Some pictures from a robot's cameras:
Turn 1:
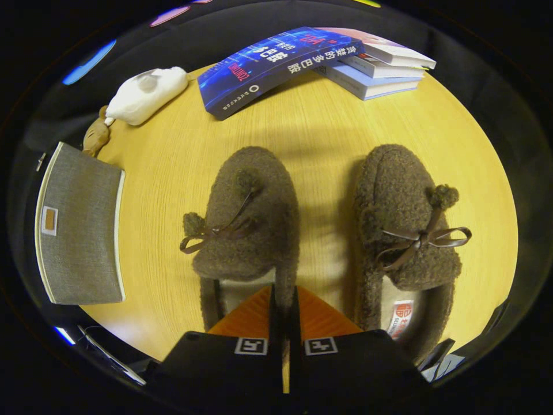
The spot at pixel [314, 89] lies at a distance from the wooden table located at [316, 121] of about 8.2 cm.
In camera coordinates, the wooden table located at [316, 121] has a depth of 21.7 cm.
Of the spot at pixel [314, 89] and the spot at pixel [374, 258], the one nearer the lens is the spot at pixel [374, 258].
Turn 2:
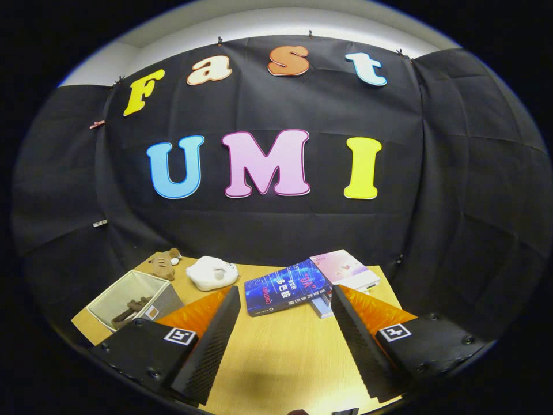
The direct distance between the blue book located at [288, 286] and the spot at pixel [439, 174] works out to 88.3 cm.
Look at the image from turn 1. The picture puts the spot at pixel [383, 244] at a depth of 11.7 cm.
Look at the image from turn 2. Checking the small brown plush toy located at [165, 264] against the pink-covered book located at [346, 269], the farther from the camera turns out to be the small brown plush toy.
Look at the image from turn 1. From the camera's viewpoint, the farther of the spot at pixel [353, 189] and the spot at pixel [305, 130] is the spot at pixel [305, 130].
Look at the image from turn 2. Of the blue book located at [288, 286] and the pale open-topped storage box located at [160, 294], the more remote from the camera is the blue book.
